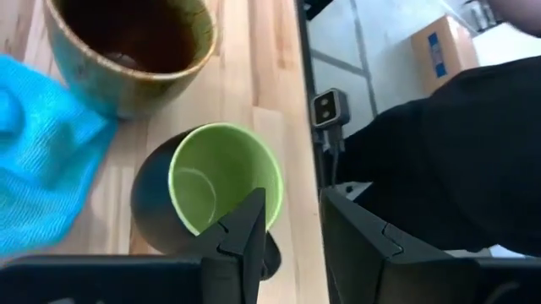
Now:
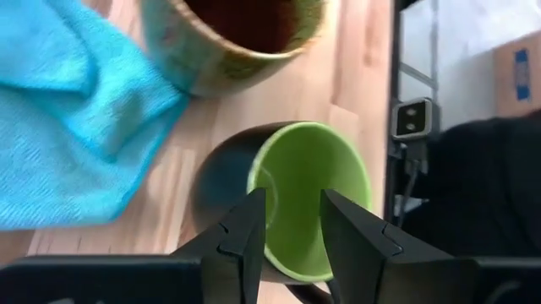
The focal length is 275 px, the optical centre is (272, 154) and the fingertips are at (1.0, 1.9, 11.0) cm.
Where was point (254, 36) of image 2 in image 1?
[162, 58]
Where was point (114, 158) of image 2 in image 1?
[53, 186]
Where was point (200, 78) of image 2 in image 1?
[121, 103]
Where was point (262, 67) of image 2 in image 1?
[169, 86]
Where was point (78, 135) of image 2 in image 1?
[11, 171]
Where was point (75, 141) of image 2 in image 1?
[10, 177]
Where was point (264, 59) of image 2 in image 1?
[166, 80]
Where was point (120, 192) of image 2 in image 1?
[63, 214]
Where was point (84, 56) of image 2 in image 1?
[5, 99]
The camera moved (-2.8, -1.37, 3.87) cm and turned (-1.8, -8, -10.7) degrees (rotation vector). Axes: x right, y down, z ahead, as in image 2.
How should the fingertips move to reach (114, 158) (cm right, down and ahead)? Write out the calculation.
In image 1: (53, 186)
Lens distortion: small
Without the rotation = (53, 186) rotated by (1.8, 8, 10.7) degrees = (109, 141)
Disparity in y = 141 − 158 = -17 px
Pixels from centre = 141 − 154 = -13 px
Depth = (focal length × move down − pixels from centre × move ahead) / disparity = (275 × (-1.37) − (-13) × 3.87) / (-17) = (-376.75 − (-50.31)) / (-17) = -326.44 / (-17) = 19.2 cm
Right of the camera ≈ -11.2 cm
Down from the camera ≈ 0.3 cm
From the fingertips = (right, down, depth) − fingertips = (-11.2, 0.3, 19.2) − (1.0, 1.9, 11.0) = (-12.2, -1.6, 8.2) cm
Would the fingertips close on that exact spot? no
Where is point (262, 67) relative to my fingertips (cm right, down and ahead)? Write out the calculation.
In image 1: (169, 86)
Lens distortion: small
Without the rotation = (169, 86) rotated by (1.8, 8, 10.7) degrees = (224, 66)
Disparity in x = 224 − 262 = -38 px
Pixels from centre = 224 − 272 = -48 px
Depth = (focal length × move right − pixels from centre × move ahead) / disparity = (275 × (-2.8) − (-48) × 3.87) / (-38) = (-770 − (-185.76)) / (-38) = -584.24 / (-38) = 15.4 cm
Right of the camera = (x − centre x) × depth / focal length = (262 − 272) × 15.4 / 275 = -0.6 cm
Down from the camera = (y − centre y) × depth / focal length = (67 − 154) × 15.4 / 275 = -4.9 cm
From the fingertips = (right, down, depth) − fingertips = (-0.6, -4.9, 15.4) − (1.0, 1.9, 11.0) = (-1.6, -6.8, 4.4) cm
Would the fingertips close on that exact spot? no
